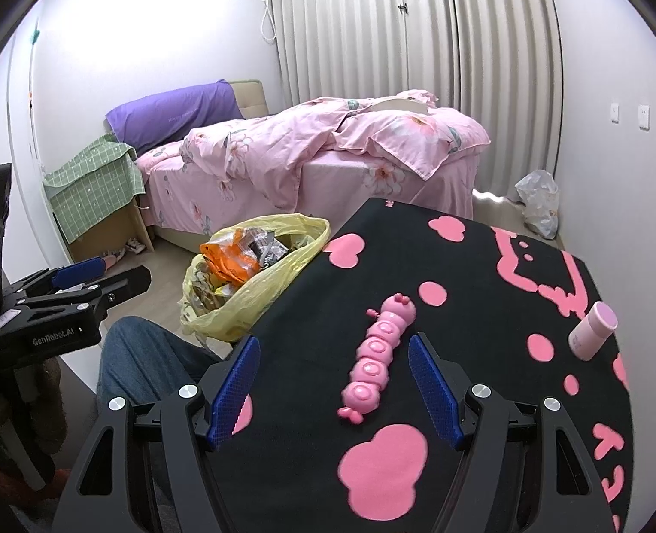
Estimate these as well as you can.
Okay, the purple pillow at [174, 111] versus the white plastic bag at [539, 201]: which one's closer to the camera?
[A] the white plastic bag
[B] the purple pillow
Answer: A
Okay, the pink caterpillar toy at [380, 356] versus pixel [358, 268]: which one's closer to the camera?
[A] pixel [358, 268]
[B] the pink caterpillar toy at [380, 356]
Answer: B
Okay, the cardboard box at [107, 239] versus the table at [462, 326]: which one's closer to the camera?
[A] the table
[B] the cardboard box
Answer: A
